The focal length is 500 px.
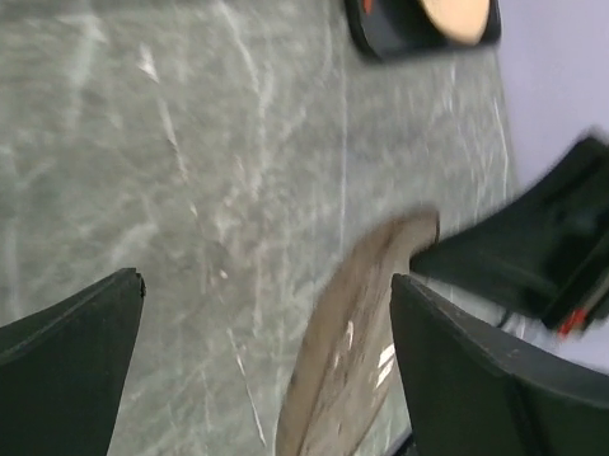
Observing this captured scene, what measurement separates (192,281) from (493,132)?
55.5cm

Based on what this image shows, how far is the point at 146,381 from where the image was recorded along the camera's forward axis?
0.332 meters

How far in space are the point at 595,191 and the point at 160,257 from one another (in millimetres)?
265

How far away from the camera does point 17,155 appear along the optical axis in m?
0.277

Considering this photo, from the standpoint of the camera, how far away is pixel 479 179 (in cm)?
70.5

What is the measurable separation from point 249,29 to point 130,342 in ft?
1.094

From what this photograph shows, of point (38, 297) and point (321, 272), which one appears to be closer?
point (38, 297)

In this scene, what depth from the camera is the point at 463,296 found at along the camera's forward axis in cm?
65.7

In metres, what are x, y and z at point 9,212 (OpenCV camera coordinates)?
(-0.167, -0.009, 0.273)

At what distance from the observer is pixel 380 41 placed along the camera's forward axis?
53.1 cm

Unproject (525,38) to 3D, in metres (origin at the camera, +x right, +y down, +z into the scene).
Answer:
(0.341, -0.292, 0.772)

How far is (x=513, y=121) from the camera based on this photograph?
799 mm

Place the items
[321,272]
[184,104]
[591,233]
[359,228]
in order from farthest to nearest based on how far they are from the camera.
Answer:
1. [359,228]
2. [321,272]
3. [184,104]
4. [591,233]

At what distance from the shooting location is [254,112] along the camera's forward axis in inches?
16.05

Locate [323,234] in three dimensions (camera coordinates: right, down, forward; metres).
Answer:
(0.017, 0.006, 0.464)

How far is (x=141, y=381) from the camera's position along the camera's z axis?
0.329m

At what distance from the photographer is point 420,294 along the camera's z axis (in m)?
0.124

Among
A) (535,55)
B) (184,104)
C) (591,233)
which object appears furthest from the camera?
(535,55)

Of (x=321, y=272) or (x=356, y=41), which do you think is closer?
(x=321, y=272)

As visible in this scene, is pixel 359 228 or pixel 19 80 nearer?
pixel 19 80

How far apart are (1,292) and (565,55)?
0.791 meters

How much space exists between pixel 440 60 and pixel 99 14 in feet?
1.468

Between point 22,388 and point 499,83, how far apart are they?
31.55 inches
